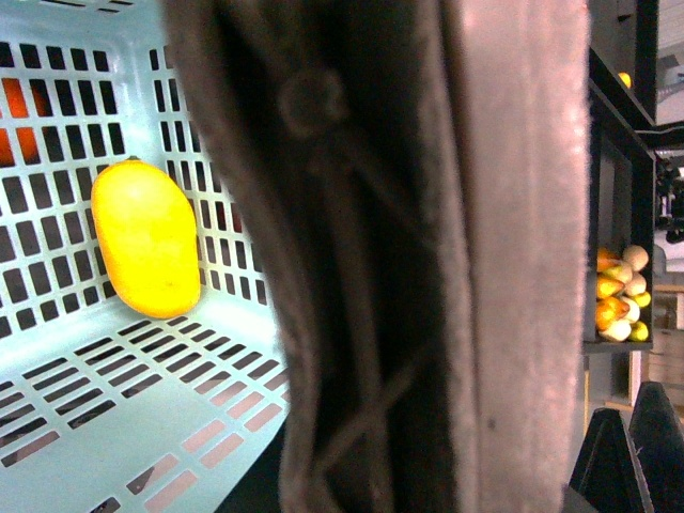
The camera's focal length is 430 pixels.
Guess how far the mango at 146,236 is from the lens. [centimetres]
The camera is 26.9 cm from the mango at 146,236.
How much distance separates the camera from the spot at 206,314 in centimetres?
Close to 31.4 cm.
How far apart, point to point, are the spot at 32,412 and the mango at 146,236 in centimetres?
11.3 cm
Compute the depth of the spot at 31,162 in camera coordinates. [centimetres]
It's 25.4 cm away.
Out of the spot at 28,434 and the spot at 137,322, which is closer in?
The spot at 28,434 is closer to the camera.
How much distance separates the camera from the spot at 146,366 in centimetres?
The spot at 146,366 sits about 26.0 cm away.
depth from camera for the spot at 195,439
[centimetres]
21.0 cm from the camera.
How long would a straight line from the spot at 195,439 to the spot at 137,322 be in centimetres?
Just about 12.6 cm.
